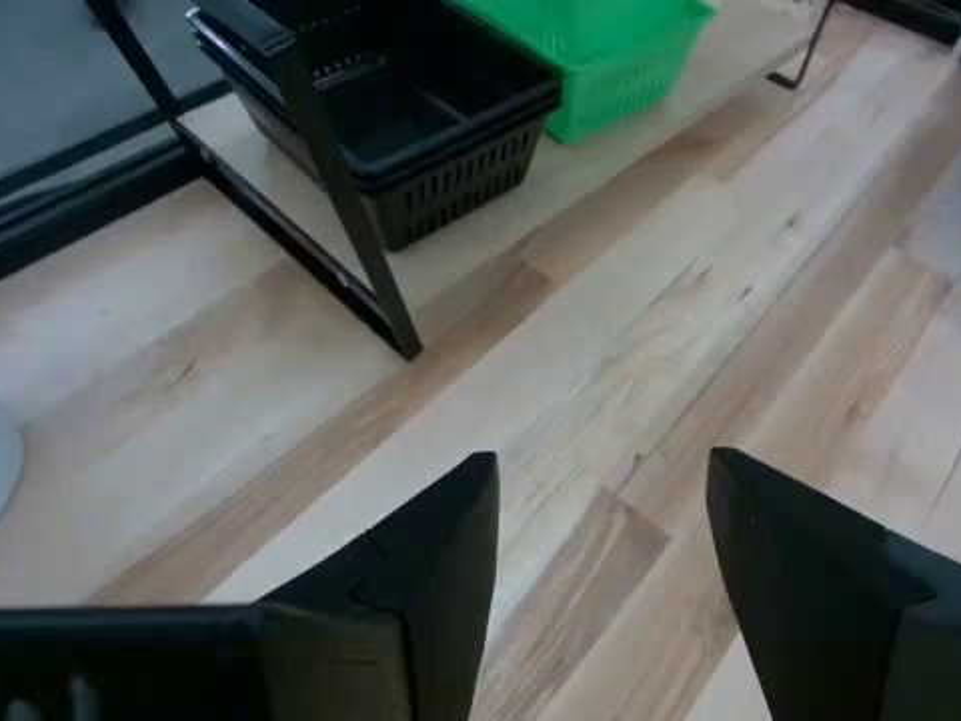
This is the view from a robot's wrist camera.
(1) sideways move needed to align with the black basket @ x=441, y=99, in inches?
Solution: left: 2.7 inches
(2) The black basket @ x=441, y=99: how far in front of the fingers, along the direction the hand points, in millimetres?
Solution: 295 millimetres
